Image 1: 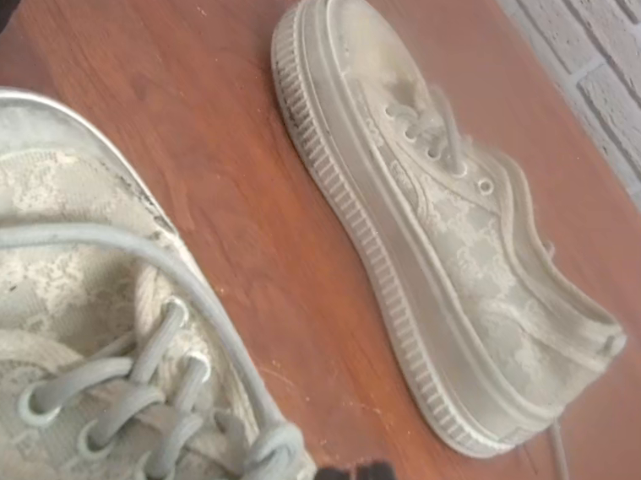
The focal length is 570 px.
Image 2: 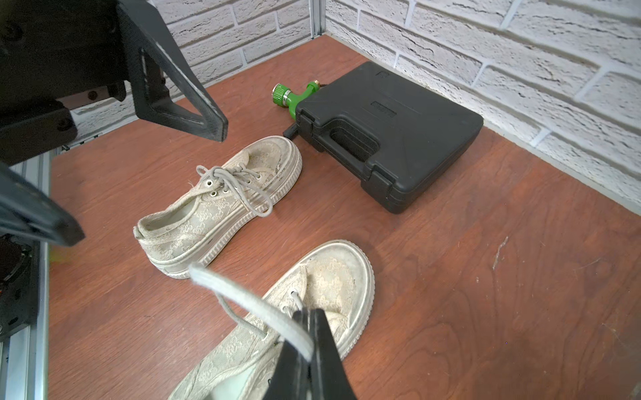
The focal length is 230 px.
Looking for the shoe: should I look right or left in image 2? left
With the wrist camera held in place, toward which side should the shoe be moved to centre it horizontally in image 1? left
